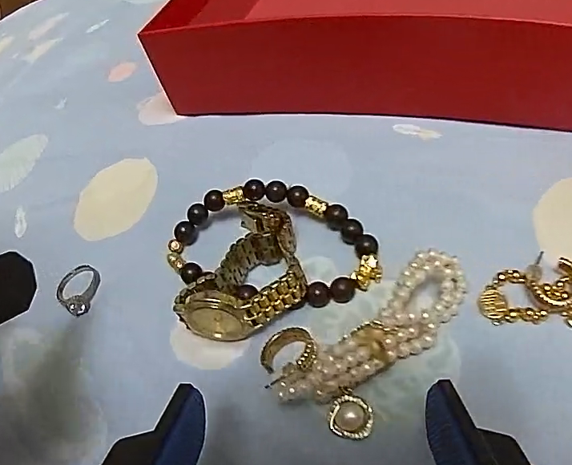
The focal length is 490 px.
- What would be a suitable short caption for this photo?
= Assorted jewellery on a patterned blue cloth
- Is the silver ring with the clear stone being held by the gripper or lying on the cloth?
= Lying on the cloth
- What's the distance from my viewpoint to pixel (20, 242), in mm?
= 215
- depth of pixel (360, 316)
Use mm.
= 150
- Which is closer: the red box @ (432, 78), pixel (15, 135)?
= red box @ (432, 78)
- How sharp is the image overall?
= It is somewhat soft and grainy, but the main objects are still easy to recognise.
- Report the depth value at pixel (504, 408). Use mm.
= 121
